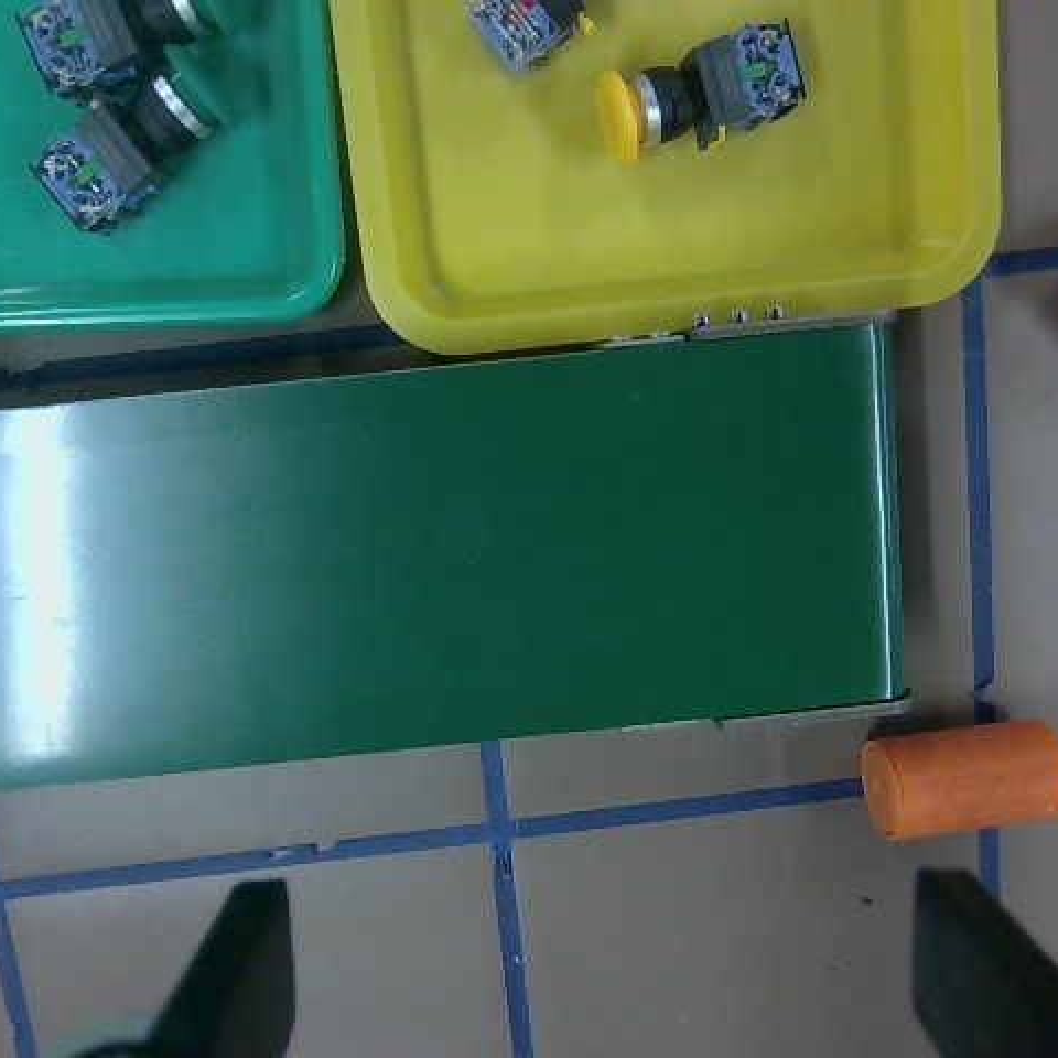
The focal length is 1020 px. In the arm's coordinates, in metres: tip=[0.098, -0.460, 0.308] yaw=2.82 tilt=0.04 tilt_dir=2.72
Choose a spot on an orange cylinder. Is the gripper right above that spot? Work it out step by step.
Orange cylinder: pixel (953, 781)
Where the gripper would land: (534, 614)
Gap right in the image ≈ 0.187 m
Gap up in the image ≈ -0.090 m
Image right, in the arm's axes = (cos(yaw), sin(yaw)) = (cos(2.82), sin(2.82)) = (-0.949, 0.316)
Image up, in the arm's axes = (-sin(yaw), cos(yaw)) = (-0.316, -0.949)
Move = gap right × image right + gap up × image up = 0.187 × (-0.949, 0.316) + (-0.090) × (-0.316, -0.949) = (-0.149, 0.145) m
Goal = tip + move = (0.098, -0.460) + (-0.149, 0.145) = (-0.051, -0.315) m
Distance to move = √((-0.149)² + 0.145²) = 0.208 m
Lined up (within 0.02 m)? 0.208 ≥ 0.02, so no
